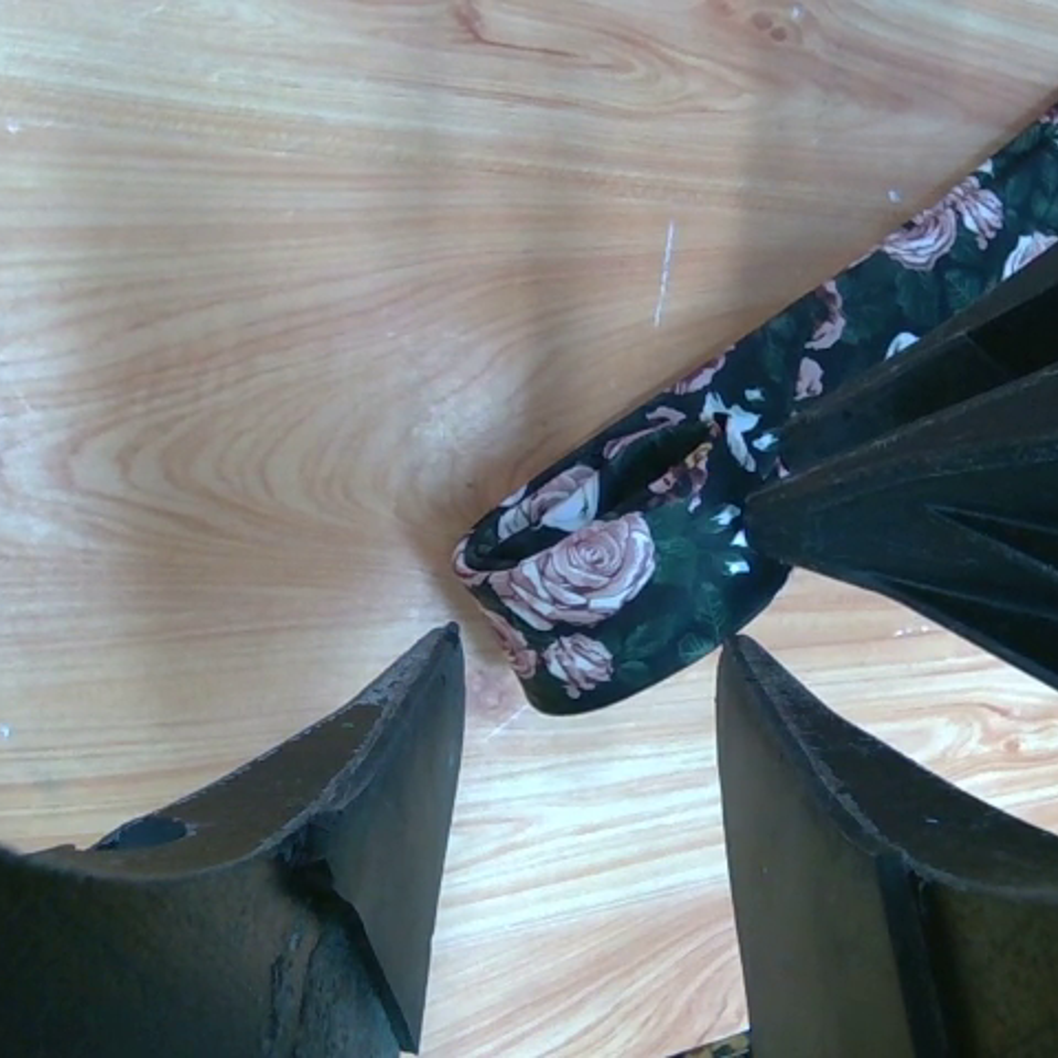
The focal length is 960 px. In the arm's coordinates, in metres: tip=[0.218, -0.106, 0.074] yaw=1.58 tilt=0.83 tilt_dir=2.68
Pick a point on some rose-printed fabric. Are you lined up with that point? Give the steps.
Rose-printed fabric: pixel (611, 567)
Where the gripper would land, going straight down: (492, 591)
Gap right in the image ≈ 0.018 m
Gap up in the image ≈ 0.007 m
Image right, in the arm's axes = (cos(yaw), sin(yaw)) = (cos(1.58), sin(1.58)) = (-0.009, 1.000)
Image up, in the arm's axes = (-sin(yaw), cos(yaw)) = (-1.000, -0.009)
Move = gap right * image right + gap up * image up = 0.018 * (-0.009, 1.000) + 0.007 * (-1.000, -0.009) = (-0.007, 0.018) m
Goal = tip + move = (0.218, -0.106) + (-0.007, 0.018) = (0.211, -0.088) m
Distance to move = sqrt((-0.007)^2 + 0.018^2) = 0.019 m
Lined up (within 0.02 m)? 0.019 < 0.02, so yes
